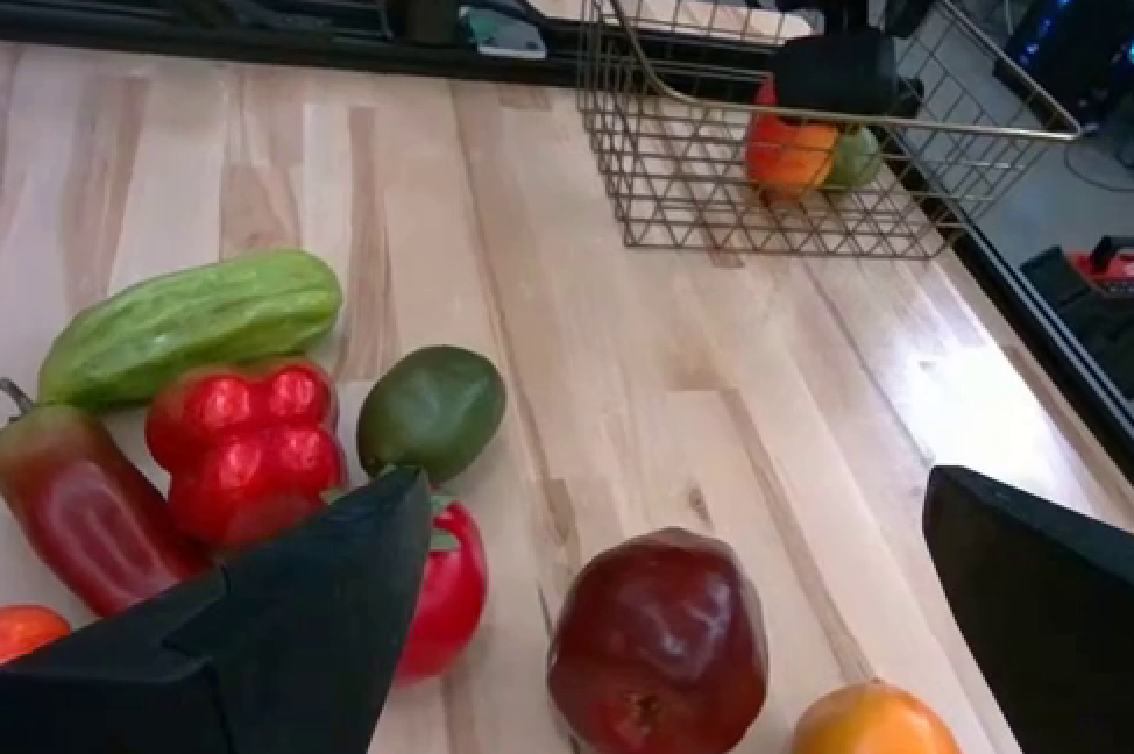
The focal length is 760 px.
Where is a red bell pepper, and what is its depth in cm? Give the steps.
Pixel: (243, 445)
Edge pixels: (164, 465), (335, 441)
Size in pixels = sqrt((335 - 164)^2 + (465 - 441)^2) = 173 px
Physical size: about 5.9 cm
Depth = focal length * physical size / size in pixels = 760 * 5.9 / 173 = 25.9 cm
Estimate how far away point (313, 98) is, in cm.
49.4
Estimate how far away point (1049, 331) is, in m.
0.497
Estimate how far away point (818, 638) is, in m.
0.329
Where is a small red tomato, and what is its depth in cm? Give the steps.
Pixel: (455, 578)
Edge pixels: (432, 676), (467, 509)
Size in pixels = sqrt((467 - 432)^2 + (676 - 509)^2) = 171 px
Physical size: about 5.5 cm
Depth = focal length * physical size / size in pixels = 760 * 5.5 / 171 = 24.4 cm
